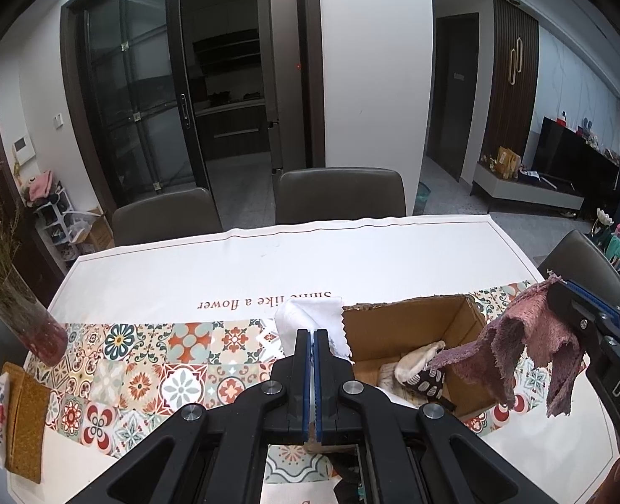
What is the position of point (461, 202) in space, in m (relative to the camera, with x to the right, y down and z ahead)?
(1.531, -0.527, 2.283)

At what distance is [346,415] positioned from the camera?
68 millimetres

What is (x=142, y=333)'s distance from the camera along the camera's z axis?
442mm

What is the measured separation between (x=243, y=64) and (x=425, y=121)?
278.9cm

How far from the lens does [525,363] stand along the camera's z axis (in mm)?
337

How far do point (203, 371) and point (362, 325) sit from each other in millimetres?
283

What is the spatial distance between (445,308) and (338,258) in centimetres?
31.3

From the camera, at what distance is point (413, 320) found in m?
0.32

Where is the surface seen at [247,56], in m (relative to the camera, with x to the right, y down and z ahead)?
(-0.816, -2.613, 2.628)

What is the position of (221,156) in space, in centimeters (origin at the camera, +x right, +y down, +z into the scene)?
(-120.4, -132.9, 325.4)

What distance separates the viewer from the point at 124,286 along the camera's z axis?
54.9 cm

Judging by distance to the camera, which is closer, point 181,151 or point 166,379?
point 166,379

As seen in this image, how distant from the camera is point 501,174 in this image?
194.0 centimetres

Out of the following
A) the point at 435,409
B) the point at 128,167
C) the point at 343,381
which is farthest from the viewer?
the point at 128,167

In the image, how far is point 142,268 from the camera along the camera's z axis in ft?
1.96

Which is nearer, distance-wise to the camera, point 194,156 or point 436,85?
point 194,156

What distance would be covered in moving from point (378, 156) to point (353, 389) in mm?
1523

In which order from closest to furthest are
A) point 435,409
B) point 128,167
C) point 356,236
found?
point 435,409 → point 356,236 → point 128,167

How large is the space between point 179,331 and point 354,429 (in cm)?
48.2

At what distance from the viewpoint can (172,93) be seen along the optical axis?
1.14 m

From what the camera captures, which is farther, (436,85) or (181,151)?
(436,85)

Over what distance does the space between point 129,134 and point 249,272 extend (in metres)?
1.48

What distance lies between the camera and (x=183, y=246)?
2.154 ft
